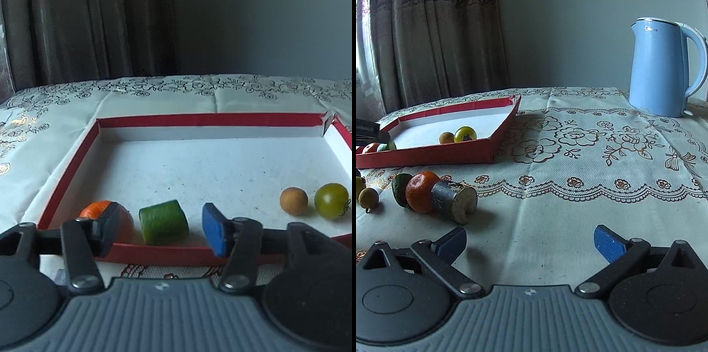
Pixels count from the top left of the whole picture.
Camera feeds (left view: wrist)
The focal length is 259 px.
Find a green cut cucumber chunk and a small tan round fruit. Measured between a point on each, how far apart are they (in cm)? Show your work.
Green cut cucumber chunk: pixel (164, 222), depth ≈ 18.7 cm
Small tan round fruit: pixel (293, 200), depth ≈ 20.2 cm
Difference across the image ≈ 11.5 cm
Depth difference = 20.2 - 18.7 = 1.5 cm
Distance = √(difference across the image² + depth difference²) = √(11.5² + 1.5²) = 11.6 cm
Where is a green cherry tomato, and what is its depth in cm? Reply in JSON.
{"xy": [332, 201], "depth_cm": 18.8}
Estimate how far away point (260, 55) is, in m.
1.037
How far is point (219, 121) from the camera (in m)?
0.315
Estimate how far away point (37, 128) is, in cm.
39.5
